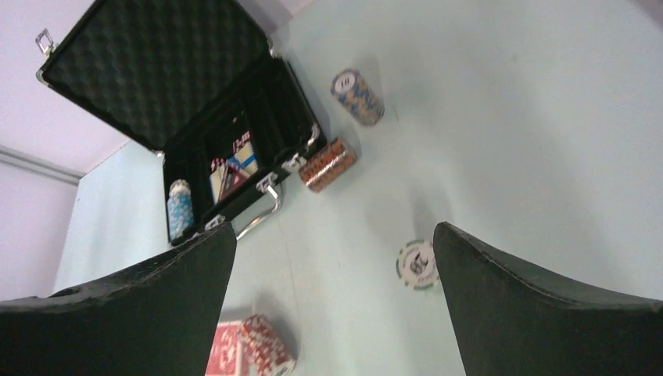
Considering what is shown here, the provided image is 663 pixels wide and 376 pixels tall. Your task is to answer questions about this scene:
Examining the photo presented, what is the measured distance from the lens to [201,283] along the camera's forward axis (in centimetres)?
11.2

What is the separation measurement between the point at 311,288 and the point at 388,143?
195 mm

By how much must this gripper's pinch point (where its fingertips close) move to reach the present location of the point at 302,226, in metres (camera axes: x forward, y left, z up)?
(0.283, 0.039, -0.031)

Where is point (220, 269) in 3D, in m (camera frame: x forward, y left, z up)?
(0.130, 0.044, -0.031)

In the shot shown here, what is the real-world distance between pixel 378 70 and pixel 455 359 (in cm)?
35.4

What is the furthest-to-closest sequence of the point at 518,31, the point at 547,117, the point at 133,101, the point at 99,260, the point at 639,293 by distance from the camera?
the point at 99,260, the point at 133,101, the point at 518,31, the point at 547,117, the point at 639,293

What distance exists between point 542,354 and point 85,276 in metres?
0.86

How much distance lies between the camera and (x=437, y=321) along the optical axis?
1.019 feet

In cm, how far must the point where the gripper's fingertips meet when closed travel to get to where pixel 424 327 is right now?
21.7

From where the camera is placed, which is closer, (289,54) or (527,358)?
(527,358)

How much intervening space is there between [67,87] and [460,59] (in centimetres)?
57.6

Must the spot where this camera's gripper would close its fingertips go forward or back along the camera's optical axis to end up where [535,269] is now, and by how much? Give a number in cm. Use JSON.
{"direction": "back", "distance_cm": 5.9}

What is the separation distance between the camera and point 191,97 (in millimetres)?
572

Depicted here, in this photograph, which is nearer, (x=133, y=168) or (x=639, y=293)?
(x=639, y=293)

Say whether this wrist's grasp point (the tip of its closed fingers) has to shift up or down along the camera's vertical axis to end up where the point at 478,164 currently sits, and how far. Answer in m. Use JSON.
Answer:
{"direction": "up", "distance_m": 0.043}

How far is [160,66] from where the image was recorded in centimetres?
52.7

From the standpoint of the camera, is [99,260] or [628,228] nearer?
[628,228]

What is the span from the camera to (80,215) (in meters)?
0.81

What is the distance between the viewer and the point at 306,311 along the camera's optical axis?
38.8 cm

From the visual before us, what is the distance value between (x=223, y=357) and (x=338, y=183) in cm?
25.3

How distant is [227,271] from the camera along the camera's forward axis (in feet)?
0.45

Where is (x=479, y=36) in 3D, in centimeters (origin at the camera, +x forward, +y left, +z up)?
(39.2, -17.0, 17.8)

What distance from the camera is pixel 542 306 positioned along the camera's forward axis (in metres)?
0.07

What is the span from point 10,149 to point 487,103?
102.4 centimetres

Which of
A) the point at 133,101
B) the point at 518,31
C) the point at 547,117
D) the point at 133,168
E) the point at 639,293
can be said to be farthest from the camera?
the point at 133,168

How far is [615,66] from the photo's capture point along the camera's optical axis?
0.996 feet

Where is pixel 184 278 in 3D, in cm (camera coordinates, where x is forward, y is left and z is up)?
(10.0, 4.5, -2.7)
